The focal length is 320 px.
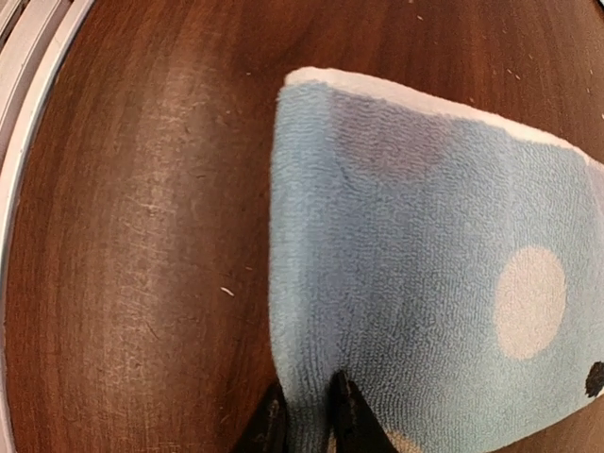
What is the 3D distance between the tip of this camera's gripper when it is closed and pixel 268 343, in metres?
0.022

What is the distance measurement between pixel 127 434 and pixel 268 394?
0.059 m

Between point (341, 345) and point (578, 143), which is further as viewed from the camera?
point (578, 143)

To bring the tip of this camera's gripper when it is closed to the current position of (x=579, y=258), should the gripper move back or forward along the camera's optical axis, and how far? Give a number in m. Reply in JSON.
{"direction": "forward", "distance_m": 0.018}

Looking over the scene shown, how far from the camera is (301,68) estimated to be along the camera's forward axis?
104mm

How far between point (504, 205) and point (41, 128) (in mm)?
174

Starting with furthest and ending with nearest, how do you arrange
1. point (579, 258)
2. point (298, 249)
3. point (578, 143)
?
point (578, 143), point (579, 258), point (298, 249)

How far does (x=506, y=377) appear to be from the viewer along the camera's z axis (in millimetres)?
99

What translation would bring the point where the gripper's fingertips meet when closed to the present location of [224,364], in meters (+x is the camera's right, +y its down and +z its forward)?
(-0.028, -0.010, 0.001)

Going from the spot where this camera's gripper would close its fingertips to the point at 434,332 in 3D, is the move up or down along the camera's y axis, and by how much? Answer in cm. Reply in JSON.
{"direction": "up", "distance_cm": 1.9}

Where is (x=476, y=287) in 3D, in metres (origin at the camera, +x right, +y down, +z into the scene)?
(0.059, 0.022, 0.100)

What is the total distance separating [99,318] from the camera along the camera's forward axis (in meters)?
0.086

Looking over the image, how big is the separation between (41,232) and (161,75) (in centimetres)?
6.9

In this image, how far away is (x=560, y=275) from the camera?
0.108 meters

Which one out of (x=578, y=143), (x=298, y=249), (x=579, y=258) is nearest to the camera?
(x=298, y=249)

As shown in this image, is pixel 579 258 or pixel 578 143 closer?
pixel 579 258

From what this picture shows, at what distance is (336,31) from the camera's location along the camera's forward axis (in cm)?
10.7

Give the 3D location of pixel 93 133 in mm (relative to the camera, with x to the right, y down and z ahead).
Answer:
(-72, -31, 89)

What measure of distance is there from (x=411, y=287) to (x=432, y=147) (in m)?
0.047

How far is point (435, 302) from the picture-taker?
0.096m

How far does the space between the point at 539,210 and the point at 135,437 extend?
0.581 ft

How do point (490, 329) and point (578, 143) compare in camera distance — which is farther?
point (578, 143)

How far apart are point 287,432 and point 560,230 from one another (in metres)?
0.132

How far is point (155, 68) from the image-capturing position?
3.71 inches

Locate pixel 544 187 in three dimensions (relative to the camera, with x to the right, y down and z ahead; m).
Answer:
(0.100, -0.016, 0.108)

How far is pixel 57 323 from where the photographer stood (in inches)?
3.25

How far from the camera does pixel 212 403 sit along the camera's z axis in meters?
0.091
